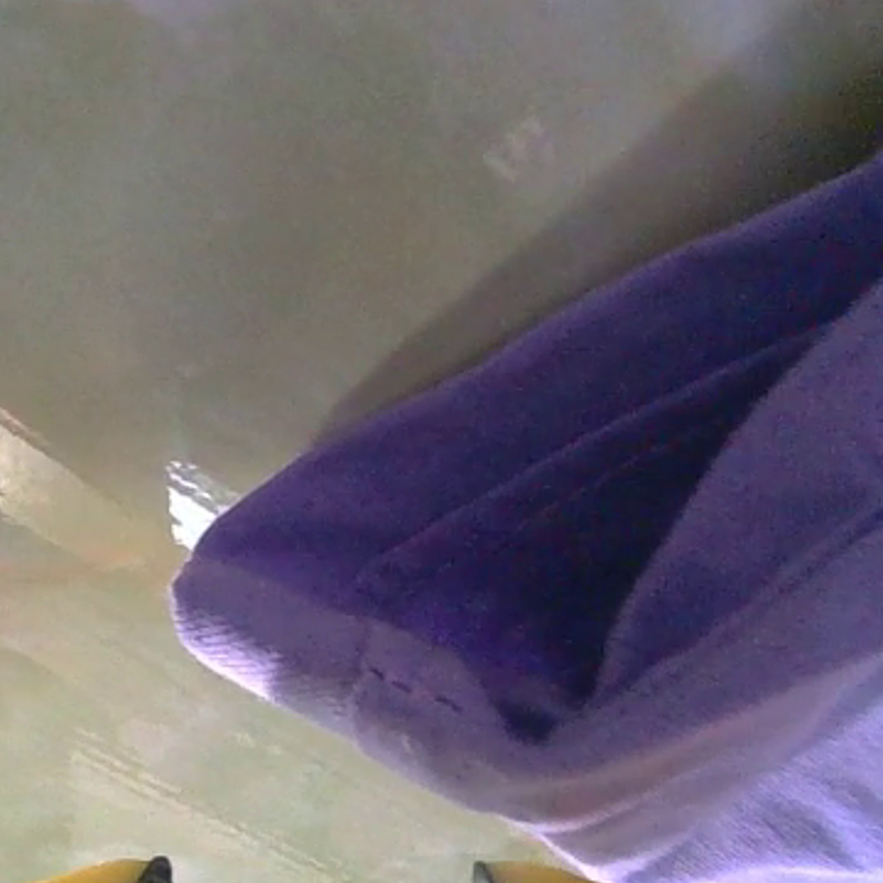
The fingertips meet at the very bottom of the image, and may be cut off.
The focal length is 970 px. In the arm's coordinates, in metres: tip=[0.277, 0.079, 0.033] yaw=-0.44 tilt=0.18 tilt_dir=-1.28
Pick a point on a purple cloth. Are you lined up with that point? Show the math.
Purple cloth: pixel (707, 589)
Going straight down, the gripper lands at: (295, 677)
Gap right in the image ≈ 0.034 m
Gap up in the image ≈ 0.029 m
Image right, in the arm's axes = (cos(yaw), sin(yaw)) = (cos(-0.44), sin(-0.44)) = (0.905, -0.426)
Image up, in the arm's axes = (-sin(yaw), cos(yaw)) = (0.426, 0.905)
Move = gap right × image right + gap up × image up = 0.034 × (0.905, -0.426) + 0.029 × (0.426, 0.905) = (0.043, 0.012) m
Target = tip + move = (0.277, 0.079) + (0.043, 0.012) = (0.320, 0.091) m
Distance to move = √(0.043² + 0.012²) = 0.045 m
Lined up (within 0.02 m)? 0.045 ≥ 0.02, so no
